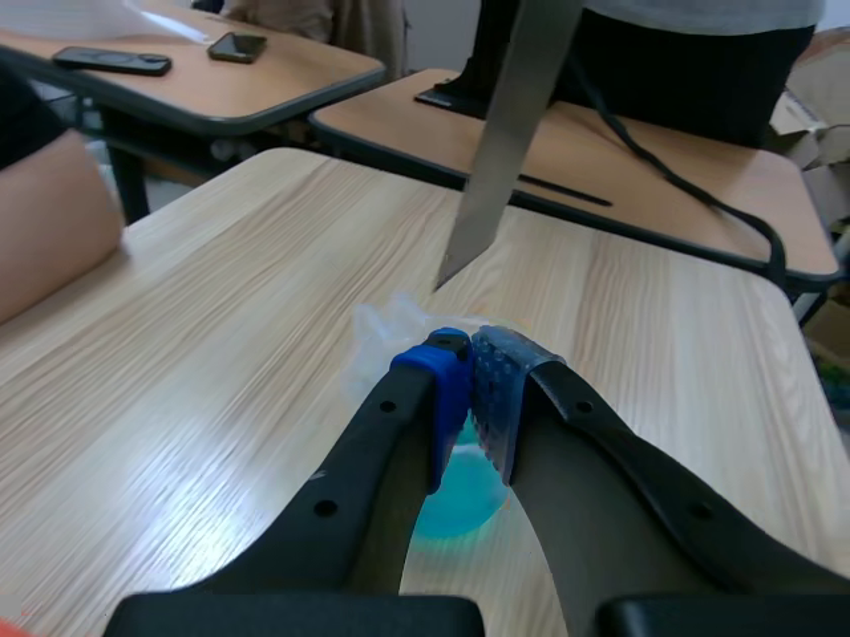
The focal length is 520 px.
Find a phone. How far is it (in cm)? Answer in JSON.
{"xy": [237, 47], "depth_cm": 93.2}
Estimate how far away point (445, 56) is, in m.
2.25
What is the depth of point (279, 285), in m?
0.43
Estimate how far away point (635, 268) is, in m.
0.53
